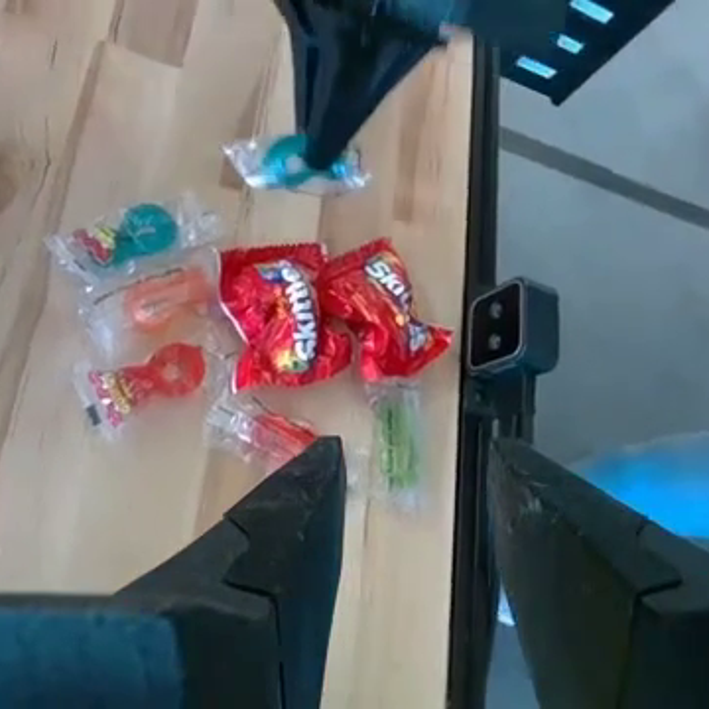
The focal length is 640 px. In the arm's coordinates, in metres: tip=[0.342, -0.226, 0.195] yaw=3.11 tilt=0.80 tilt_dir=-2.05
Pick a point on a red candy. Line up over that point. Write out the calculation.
Red candy: at (296, 355)
Going straight down, the gripper lands at: (201, 547)
Gap right in the image ≈ 0.033 m
Gap up in the image ≈ 0.089 m
Image right, in the arm's axes = (cos(yaw), sin(yaw)) = (cos(3.11), sin(3.11)) = (-1.000, 0.032)
Image up, in the arm's axes = (-sin(yaw), cos(yaw)) = (-0.032, -1.000)
Move = gap right · image right + gap up · image up = 0.033 · (-1.000, 0.032) + 0.089 · (-0.032, -1.000) = (-0.036, -0.088) m
Target = tip + move = (0.342, -0.226) + (-0.036, -0.088) = (0.306, -0.314) m
Length of the move = √((-0.036)² + (-0.088)²) = 0.095 m
Lined up before moving (within 0.02 m)? 0.095 ≥ 0.02, so no
